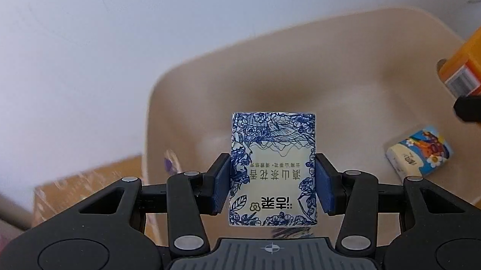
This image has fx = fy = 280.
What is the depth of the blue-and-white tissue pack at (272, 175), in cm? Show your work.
True size ≈ 5.6 cm
Endpoints: (272, 112), (272, 226)
Apparent size = 226 - 112 = 114 px
Depth = focal length * true size / apparent size = 280 * 5.6 / 114 = 13.8 cm
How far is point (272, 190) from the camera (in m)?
0.129
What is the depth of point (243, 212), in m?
0.126
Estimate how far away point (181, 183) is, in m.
0.092
